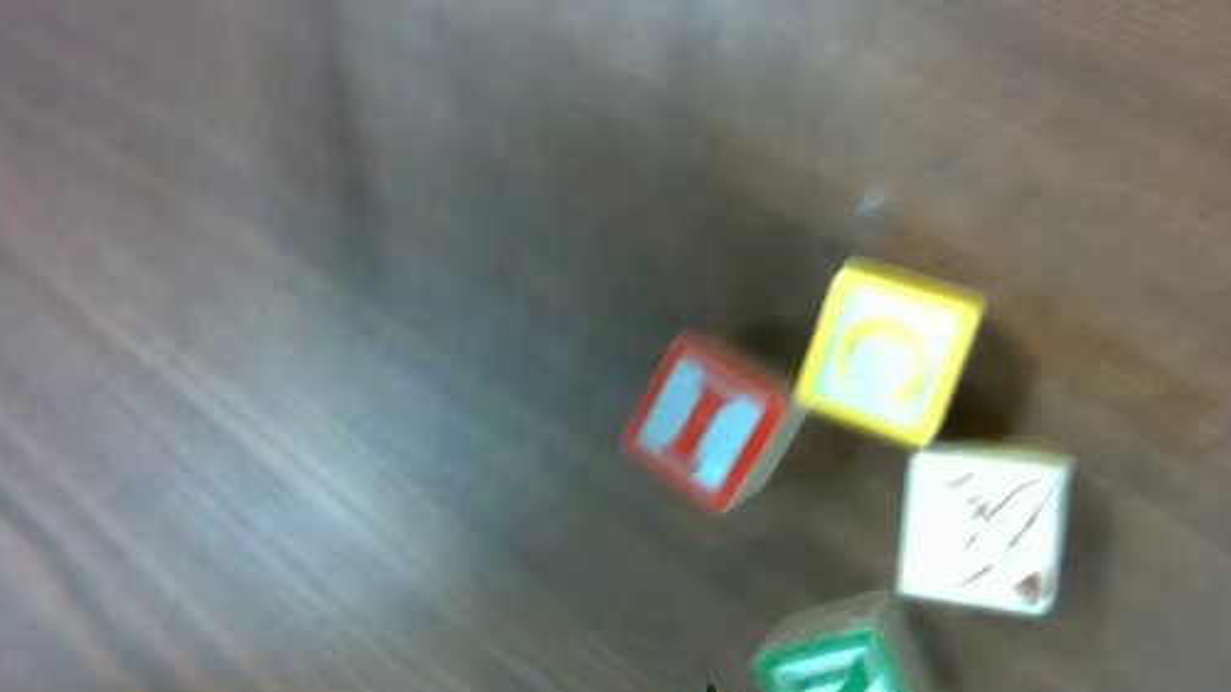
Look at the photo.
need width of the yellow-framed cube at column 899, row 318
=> 3.0 cm.
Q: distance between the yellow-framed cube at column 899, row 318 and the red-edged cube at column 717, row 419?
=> 4.4 cm.
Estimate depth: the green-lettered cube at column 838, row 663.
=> 17.3 cm.
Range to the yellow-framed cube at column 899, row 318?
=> 16.0 cm.
